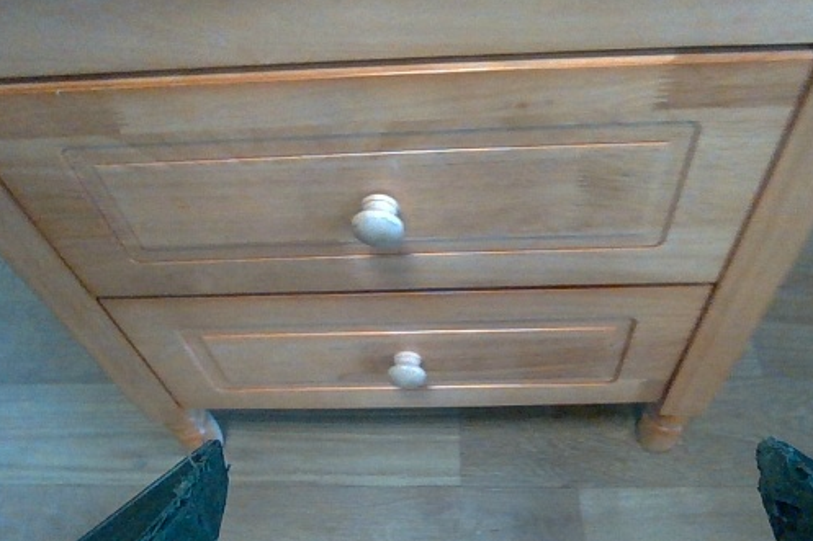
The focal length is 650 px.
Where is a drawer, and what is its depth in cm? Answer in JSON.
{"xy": [494, 345], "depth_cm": 42.6}
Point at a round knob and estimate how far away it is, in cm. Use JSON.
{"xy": [378, 226], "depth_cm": 31.0}
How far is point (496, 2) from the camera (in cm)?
23.7
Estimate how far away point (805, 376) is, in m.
0.613
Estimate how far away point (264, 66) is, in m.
0.267
